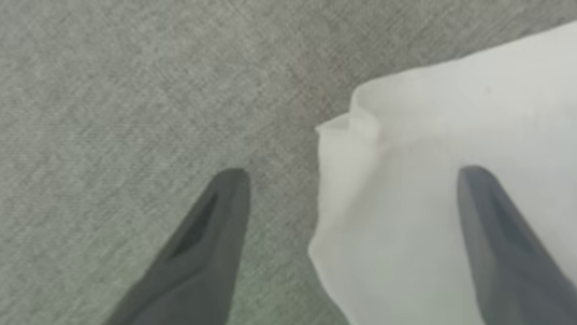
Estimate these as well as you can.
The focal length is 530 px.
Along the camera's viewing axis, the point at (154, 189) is 14 cm out.
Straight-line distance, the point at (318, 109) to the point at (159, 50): 5 cm.
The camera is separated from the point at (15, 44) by 16 cm.
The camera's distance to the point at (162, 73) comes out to 14 cm.
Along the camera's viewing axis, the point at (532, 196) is 11 cm out.
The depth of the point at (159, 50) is 14 cm.
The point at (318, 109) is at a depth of 13 cm.
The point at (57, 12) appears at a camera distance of 16 cm.
